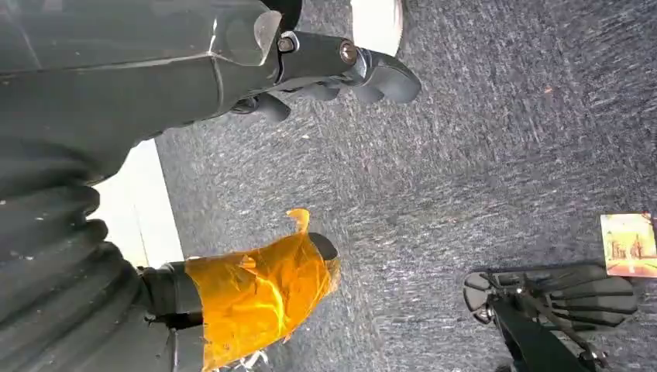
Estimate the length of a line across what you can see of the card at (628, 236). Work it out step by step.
Physical span ≈ 9.0 cm
Edge pixels: (628, 213), (630, 276)
Apparent span = √((630 - 628)² + (276 - 213)²) = 63 px
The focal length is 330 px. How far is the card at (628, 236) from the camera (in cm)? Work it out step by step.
Distance = focal length × physical span / apparent span = 330 × 9.0 / 63 = 47.1 cm
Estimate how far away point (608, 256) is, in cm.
47.6
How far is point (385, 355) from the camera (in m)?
0.768
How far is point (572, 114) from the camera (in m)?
0.492
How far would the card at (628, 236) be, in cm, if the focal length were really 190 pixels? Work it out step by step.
Distance = focal length × physical span / apparent span = 190 × 9.0 / 63 = 27.1 cm
